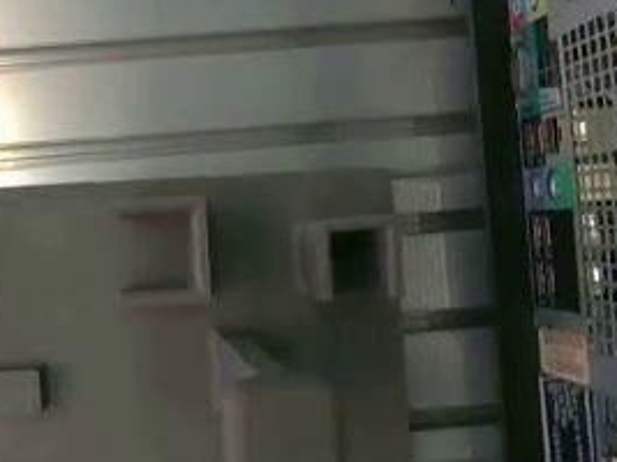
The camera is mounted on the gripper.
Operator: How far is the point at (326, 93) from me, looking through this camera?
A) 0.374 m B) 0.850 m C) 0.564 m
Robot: A)
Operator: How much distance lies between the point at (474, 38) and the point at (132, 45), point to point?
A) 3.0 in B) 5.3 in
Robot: B)
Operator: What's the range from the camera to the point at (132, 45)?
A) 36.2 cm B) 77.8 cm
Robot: A)
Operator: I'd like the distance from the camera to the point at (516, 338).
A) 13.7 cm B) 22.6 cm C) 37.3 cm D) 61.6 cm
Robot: C)
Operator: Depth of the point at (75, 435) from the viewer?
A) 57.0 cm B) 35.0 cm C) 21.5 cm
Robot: B)
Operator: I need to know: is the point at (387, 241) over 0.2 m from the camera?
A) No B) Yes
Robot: B)
